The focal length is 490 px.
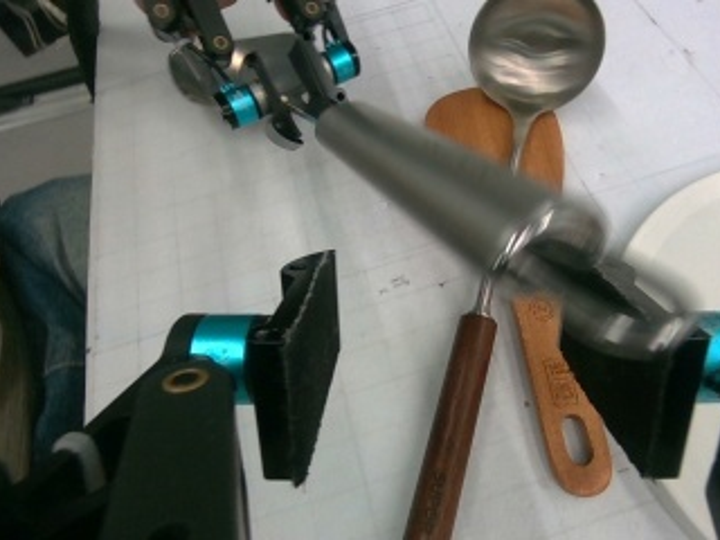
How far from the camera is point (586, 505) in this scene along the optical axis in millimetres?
185

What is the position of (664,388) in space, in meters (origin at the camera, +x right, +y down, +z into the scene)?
(0.045, 0.018, 0.069)

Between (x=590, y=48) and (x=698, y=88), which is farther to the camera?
(x=698, y=88)

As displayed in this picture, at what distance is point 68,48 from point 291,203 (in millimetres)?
1572

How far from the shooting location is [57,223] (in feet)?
1.228

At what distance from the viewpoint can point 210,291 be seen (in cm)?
26.3

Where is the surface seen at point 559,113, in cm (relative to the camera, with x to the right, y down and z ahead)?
(11.8, -9.2, 27.8)

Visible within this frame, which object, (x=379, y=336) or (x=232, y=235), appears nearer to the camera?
(x=379, y=336)

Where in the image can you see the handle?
(586, 280)

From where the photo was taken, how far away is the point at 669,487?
175 mm

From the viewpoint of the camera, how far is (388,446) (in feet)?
0.690

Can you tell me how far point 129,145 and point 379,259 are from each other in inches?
7.45

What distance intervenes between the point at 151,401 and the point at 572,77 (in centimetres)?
26.4

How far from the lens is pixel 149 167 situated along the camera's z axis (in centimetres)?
31.4

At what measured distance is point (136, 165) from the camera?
31.7cm

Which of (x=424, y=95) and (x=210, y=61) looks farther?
(x=424, y=95)

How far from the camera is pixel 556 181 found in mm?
250

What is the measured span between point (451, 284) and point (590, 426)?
89mm
